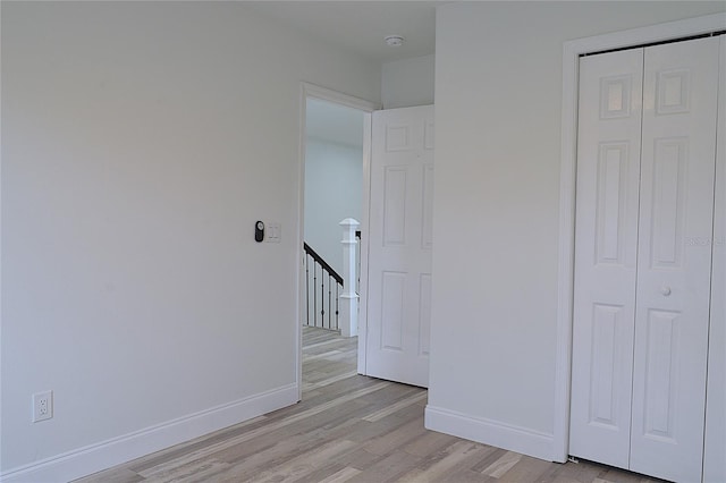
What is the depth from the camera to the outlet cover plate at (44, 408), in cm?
243.9
